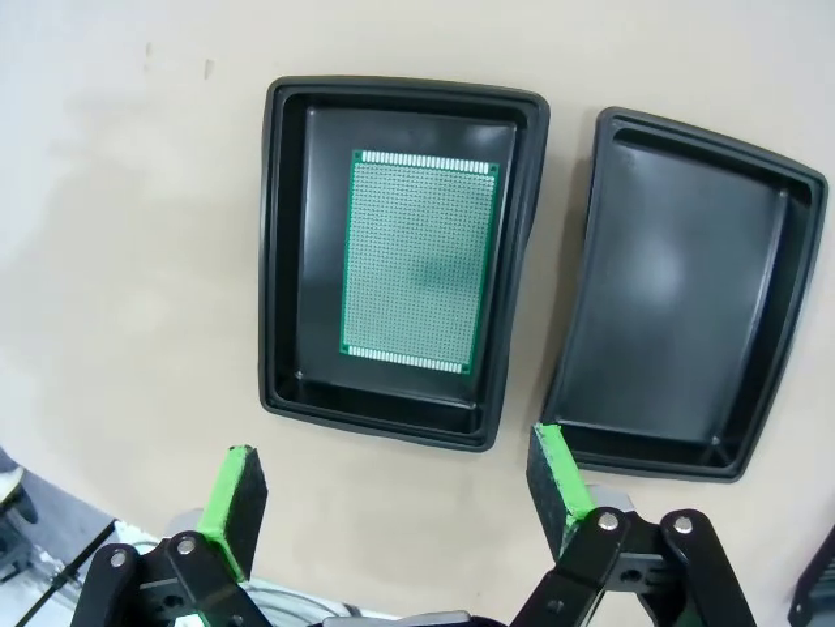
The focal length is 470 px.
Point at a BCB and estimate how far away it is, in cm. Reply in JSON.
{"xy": [420, 259], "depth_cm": 25.7}
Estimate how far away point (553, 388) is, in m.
0.24
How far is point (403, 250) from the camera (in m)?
0.26
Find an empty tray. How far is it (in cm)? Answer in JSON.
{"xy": [679, 289], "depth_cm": 23.6}
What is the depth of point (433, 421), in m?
0.27
